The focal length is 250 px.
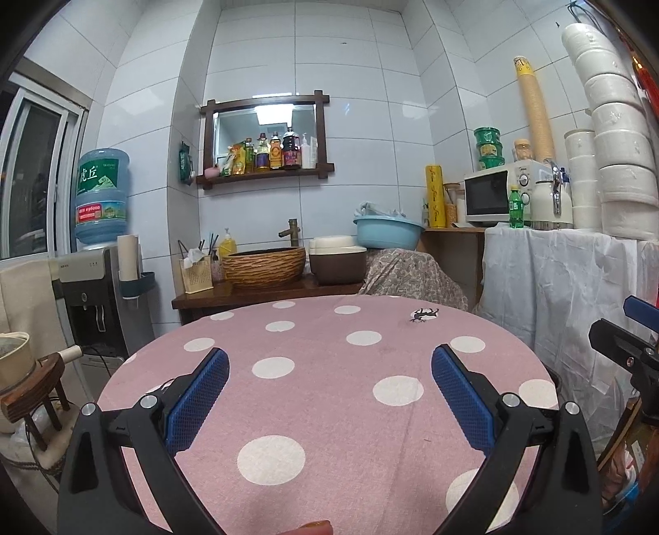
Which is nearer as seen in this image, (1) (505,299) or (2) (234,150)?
(1) (505,299)

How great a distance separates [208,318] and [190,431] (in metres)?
0.640

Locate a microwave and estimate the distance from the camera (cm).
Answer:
(494, 197), 89.2 cm

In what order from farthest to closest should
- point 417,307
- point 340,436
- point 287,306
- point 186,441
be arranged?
point 287,306, point 417,307, point 340,436, point 186,441

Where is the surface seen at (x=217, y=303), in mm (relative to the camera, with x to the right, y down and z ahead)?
(-444, 111, 922)

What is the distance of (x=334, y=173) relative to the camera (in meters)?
1.362

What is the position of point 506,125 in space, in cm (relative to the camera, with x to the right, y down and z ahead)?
(100.8, -86.0, 99.1)

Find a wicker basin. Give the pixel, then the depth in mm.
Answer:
(265,268), 962 mm

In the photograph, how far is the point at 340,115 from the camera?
1308 millimetres

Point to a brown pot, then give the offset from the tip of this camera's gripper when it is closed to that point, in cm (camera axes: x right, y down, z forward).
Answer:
(338, 263), offset (3.0, -8.0, 81.6)

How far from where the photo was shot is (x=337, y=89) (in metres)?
1.273

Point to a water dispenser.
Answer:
(98, 263)

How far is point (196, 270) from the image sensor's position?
100.6cm

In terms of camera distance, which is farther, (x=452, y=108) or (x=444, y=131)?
(x=444, y=131)

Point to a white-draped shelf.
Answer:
(568, 280)

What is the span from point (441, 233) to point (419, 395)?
139.4 centimetres

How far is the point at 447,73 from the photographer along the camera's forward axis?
1049 mm

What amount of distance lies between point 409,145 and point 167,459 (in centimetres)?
170.7

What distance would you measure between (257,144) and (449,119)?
1143 mm

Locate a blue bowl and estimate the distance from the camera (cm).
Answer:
(389, 230), 106.7 cm

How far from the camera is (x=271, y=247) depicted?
136.6 centimetres

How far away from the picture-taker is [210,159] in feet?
3.936

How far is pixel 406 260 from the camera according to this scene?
101.4 cm
